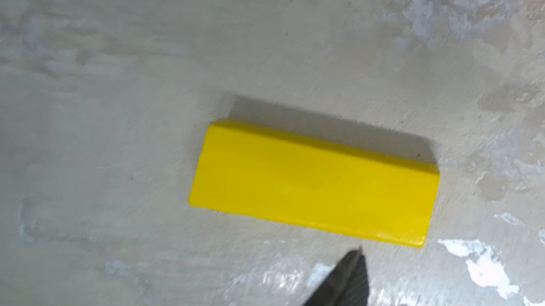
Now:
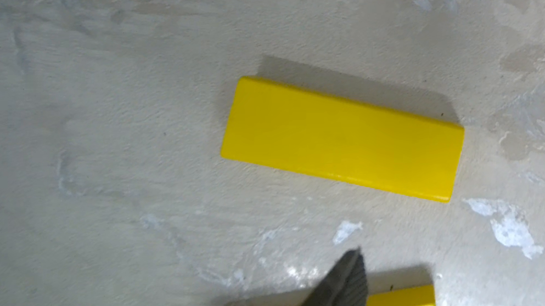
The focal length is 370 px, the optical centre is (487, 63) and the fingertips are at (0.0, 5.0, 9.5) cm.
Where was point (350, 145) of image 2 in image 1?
[323, 191]
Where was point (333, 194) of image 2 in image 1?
[306, 237]
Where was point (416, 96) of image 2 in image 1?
[392, 137]
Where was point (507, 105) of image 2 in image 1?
[485, 145]
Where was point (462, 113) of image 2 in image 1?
[439, 153]
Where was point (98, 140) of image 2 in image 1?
[62, 185]
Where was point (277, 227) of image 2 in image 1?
[248, 271]
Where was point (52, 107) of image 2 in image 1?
[13, 151]
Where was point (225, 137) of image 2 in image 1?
[195, 180]
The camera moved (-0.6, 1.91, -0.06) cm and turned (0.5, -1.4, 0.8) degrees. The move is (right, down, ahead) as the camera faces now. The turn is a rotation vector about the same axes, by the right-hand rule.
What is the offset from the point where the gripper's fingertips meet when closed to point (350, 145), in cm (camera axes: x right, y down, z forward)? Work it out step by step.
In image 1: (323, 191)
Lens distortion: small
Without the rotation = (323, 191) rotated by (-0.5, 1.4, -0.8) degrees = (335, 195)
Disparity in y = 195 - 145 = 50 px
Pixels from centre = 195 - 63 = 132 px
Depth = (focal length · move down - pixels from centre · move ahead) / disparity = (370 · 1.91 - 132 · (-0.06)) / 50 = (706.7 - (-7.92)) / 50 = 714.62 / 50 = 14.3 cm
Right of the camera ≈ -5.3 cm
Down from the camera ≈ 3.0 cm
Offset = (right, down, depth) - fingertips = (-5.3, 3.0, 14.3) - (0.0, 5.0, 9.5) = (-5.3, -2.0, 4.8) cm
Between the fingers? no
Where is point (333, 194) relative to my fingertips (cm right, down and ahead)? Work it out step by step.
In image 1: (306, 237)
Lens distortion: small
Without the rotation = (306, 237) rotated by (-0.5, 1.4, -0.8) degrees = (319, 241)
Disparity in y = 241 - 194 = 47 px
Pixels from centre = 241 - 63 = 178 px
Depth = (focal length · move down - pixels from centre · move ahead) / disparity = (370 · 1.91 - 178 · (-0.06)) / 47 = (706.7 - (-10.68)) / 47 = 717.38 / 47 = 15.3 cm
Right of the camera ≈ -6.4 cm
Down from the camera ≈ 5.1 cm
Offset = (right, down, depth) - fingertips = (-6.4, 5.1, 15.3) - (0.0, 5.0, 9.5) = (-6.4, 0.1, 5.8) cm
Between the fingers? no
